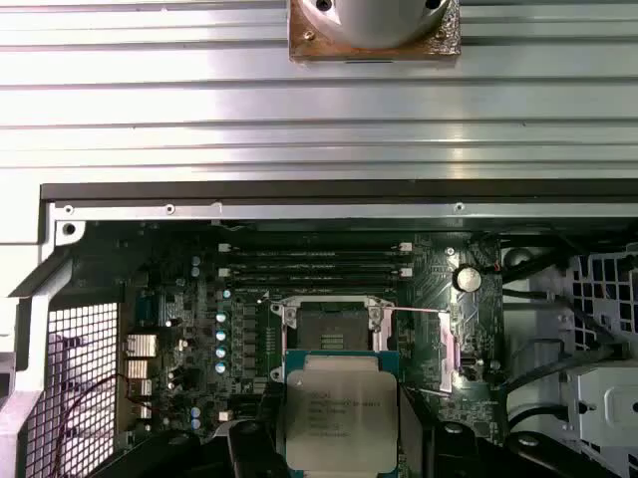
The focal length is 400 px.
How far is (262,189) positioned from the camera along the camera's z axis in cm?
18.7

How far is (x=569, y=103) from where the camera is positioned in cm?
36.0

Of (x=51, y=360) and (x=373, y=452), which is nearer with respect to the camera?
(x=373, y=452)

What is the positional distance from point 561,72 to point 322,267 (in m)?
0.288

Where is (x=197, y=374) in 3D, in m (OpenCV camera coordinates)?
(-0.101, 0.110, 0.327)

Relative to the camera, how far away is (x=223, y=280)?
33.1cm

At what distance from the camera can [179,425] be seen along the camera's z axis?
12.77 inches

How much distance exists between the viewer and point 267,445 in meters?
0.091

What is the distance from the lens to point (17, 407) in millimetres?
197

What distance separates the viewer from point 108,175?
365mm

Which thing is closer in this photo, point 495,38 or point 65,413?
point 65,413

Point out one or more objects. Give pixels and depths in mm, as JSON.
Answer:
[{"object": "cpu", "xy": [339, 417], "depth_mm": 147}]

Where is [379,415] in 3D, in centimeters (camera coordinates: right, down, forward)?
(2.2, 6.4, 14.7)

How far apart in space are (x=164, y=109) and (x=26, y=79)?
135mm

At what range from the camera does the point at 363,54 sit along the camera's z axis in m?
0.359

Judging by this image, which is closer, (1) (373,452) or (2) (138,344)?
(1) (373,452)

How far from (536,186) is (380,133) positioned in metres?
0.199

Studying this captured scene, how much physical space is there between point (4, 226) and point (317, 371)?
0.166 metres
